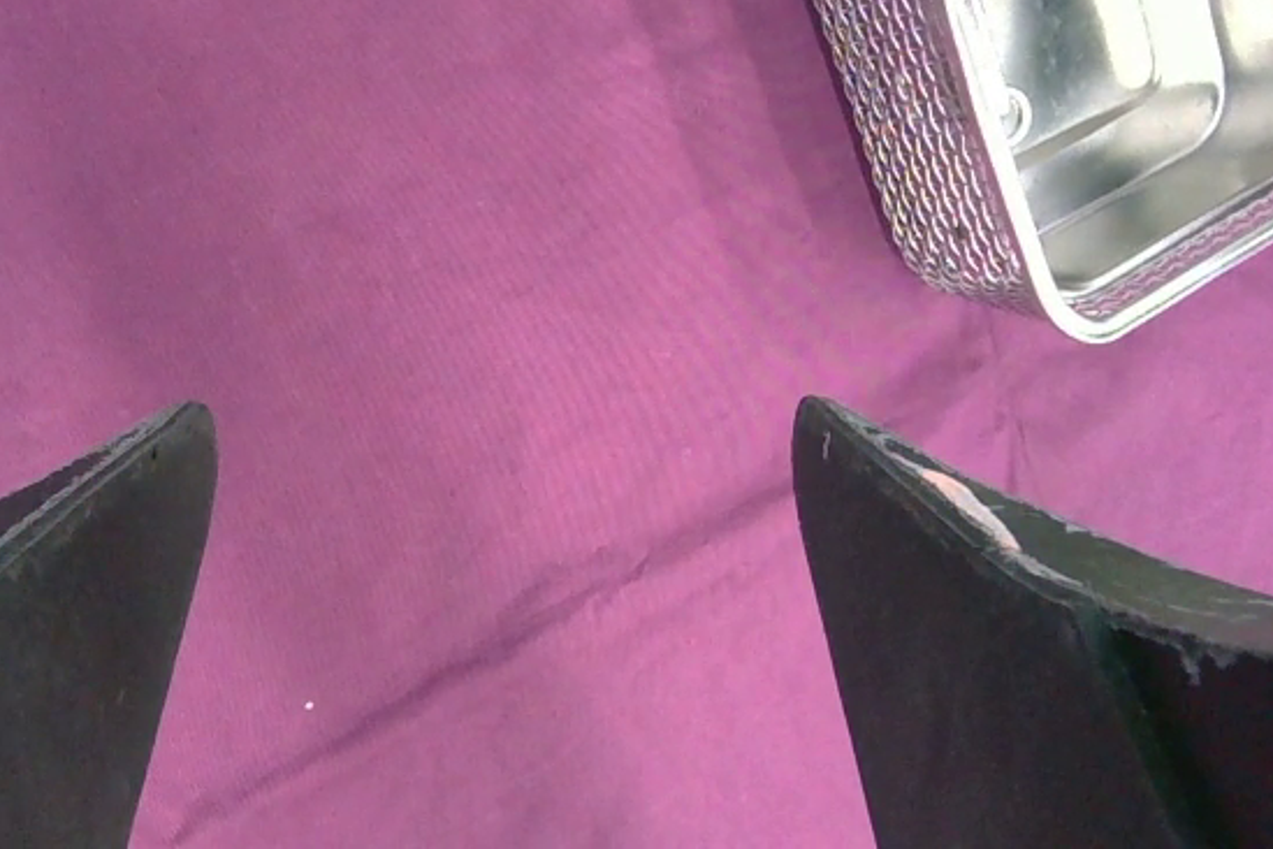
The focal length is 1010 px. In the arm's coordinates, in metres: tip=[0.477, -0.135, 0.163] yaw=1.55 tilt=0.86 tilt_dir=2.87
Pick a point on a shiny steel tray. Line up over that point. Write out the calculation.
Shiny steel tray: at (1148, 47)
Where the gripper would land: (363, 331)
Offset right in the picture: about 0.283 m
Offset up in the picture: about 0.093 m
Picture right, in the arm's axes = (cos(yaw), sin(yaw)) = (cos(1.55), sin(1.55)) = (0.021, 1.000)
Picture up, in the arm's axes = (-sin(yaw), cos(yaw)) = (-1.000, 0.021)
Move = offset right * picture right + offset up * picture up = 0.283 * (0.021, 1.000) + 0.093 * (-1.000, 0.021) = (-0.087, 0.285) m
Goal = tip + move = (0.477, -0.135) + (-0.087, 0.285) = (0.390, 0.150) m
Length of the move = sqrt((-0.087)^2 + 0.285^2) = 0.298 m
Already lined up (within 0.02 m)? 0.298 >= 0.02, so no
